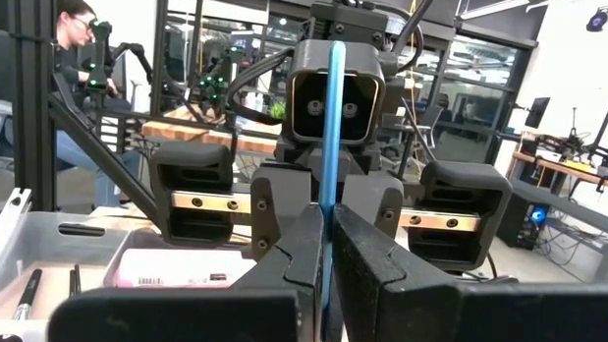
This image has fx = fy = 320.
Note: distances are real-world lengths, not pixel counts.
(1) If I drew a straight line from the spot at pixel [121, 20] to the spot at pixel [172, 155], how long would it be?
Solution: 3.91 m.
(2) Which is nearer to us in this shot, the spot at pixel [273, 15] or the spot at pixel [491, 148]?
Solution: The spot at pixel [273, 15].
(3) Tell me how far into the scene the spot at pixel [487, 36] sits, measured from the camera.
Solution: 4.86 m.
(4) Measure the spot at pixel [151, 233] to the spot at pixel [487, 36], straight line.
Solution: 5.79 m.
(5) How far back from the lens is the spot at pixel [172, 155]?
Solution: 0.16 m.
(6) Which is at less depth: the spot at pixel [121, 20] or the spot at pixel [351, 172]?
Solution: The spot at pixel [351, 172].
